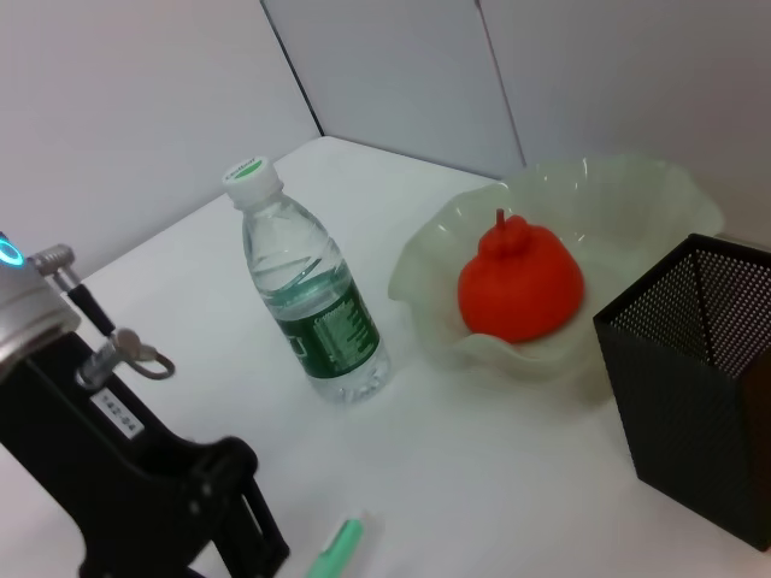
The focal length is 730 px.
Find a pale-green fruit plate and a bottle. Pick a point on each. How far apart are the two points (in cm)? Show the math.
Pale-green fruit plate: pixel (671, 194), depth ~ 48.3 cm
Bottle: pixel (310, 300), depth ~ 45.7 cm
Difference across the image ~ 24.5 cm
Depth difference = 48.3 - 45.7 = 2.6 cm
Straight-line distance = sqrt(difference across the image**2 + depth difference**2) = sqrt(24.5**2 + 2.6**2) = 24.6 cm
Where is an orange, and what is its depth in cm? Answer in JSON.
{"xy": [518, 281], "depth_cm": 46.9}
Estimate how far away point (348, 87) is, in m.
0.83
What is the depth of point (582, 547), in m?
0.36
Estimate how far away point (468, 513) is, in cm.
39.7
